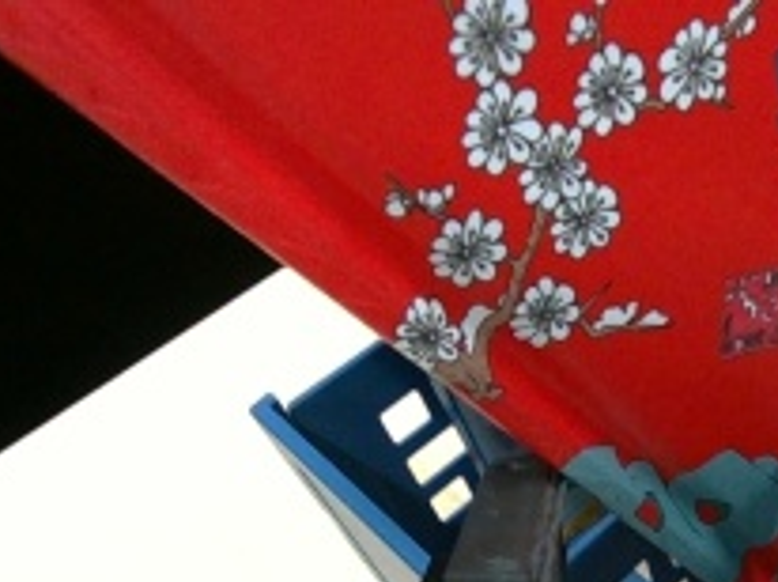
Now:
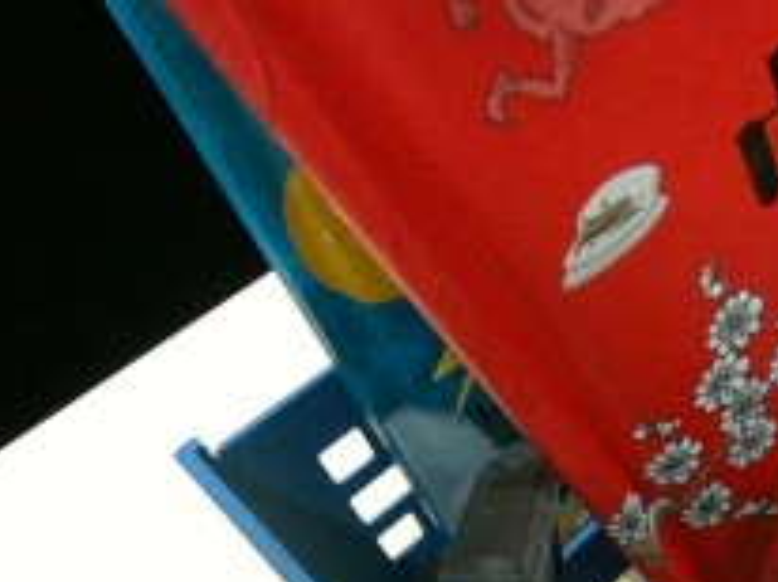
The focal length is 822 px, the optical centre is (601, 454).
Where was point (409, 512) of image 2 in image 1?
[461, 474]
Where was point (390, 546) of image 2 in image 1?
[442, 508]
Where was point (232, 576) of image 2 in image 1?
[282, 539]
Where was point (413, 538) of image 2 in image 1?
[463, 501]
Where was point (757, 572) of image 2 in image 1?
out of view
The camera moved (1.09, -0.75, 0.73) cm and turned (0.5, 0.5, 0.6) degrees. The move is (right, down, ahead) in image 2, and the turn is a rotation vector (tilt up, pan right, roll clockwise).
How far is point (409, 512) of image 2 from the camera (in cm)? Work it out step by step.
Match in image 1: (461, 474)
Lens distortion: small
With the camera's turn undone = (461, 474) rotated by (-0.5, -0.5, -0.6) degrees = (454, 483)
Parallax in x = 454 − 409 = 45 px
Pixels from centre = 454 − 601 = -147 px
Depth = (focal length × move right − pixels from centre × move ahead) / parallax = (822 × 1.09 − (-147) × 0.73) / 45 = (895.98 − (-107.31)) / 45 = 1003.29 / 45 = 22.3 cm
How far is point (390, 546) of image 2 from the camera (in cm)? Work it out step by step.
Match in image 1: (442, 508)
Lens distortion: small
With the camera's turn undone = (442, 508) rotated by (-0.5, -0.5, -0.6) degrees = (435, 517)
Parallax in x = 435 − 390 = 45 px
Pixels from centre = 435 − 601 = -166 px
Depth = (focal length × move right − pixels from centre × move ahead) / parallax = (822 × 1.09 − (-166) × 0.73) / 45 = (895.98 − (-121.18)) / 45 = 1017.16 / 45 = 22.6 cm
